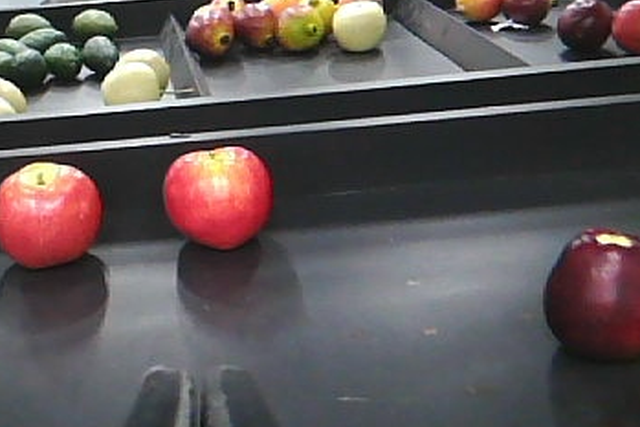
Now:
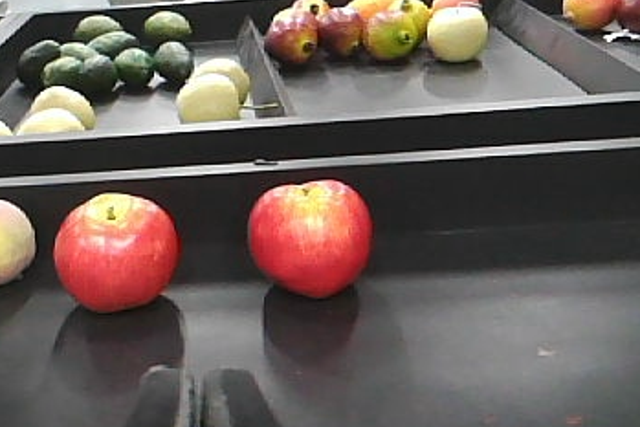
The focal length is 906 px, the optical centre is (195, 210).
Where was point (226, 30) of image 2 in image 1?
[151, 26]
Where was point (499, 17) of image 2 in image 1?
[400, 11]
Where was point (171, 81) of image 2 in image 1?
[98, 73]
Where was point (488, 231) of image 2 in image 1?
[376, 192]
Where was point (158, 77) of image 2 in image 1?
[86, 70]
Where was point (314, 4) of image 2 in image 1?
[231, 1]
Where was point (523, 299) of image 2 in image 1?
[400, 243]
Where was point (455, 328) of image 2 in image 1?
[341, 268]
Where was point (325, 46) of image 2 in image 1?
[241, 39]
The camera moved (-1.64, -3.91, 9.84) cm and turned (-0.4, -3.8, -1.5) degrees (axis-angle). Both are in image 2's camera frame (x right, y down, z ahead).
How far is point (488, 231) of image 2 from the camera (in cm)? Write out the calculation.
In image 1: (376, 192)
Lens distortion: small
Corrected for the turn = (376, 192) rotated by (0.4, 3.8, 1.5) degrees = (440, 191)
Parallax in x = 440 - 488 = -48 px
Pixels from centre = 440 - 195 = 245 px
Depth = (focal length * move right - pixels from centre * move ahead) / parallax = (906 * (-1.64) - 245 * 9.84) / (-48) = (-1485.84 - 2410.8) / (-48) = -3896.64 / (-48) = 81.2 cm
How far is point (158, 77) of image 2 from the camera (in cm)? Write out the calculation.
In image 1: (86, 70)
Lens distortion: small
Corrected for the turn = (86, 70) rotated by (0.4, 3.8, 1.5) degrees = (150, 62)
Parallax in y = 62 - 77 = -15 px
Pixels from centre = 62 - 210 = -148 px
Depth = (focal length * move down - pixels from centre * move ahead) / parallax = (906 * (-3.91) - (-148) * 9.84) / (-15) = (-3542.46 - (-1456.32)) / (-15) = -2086.14 / (-15) = 139.1 cm
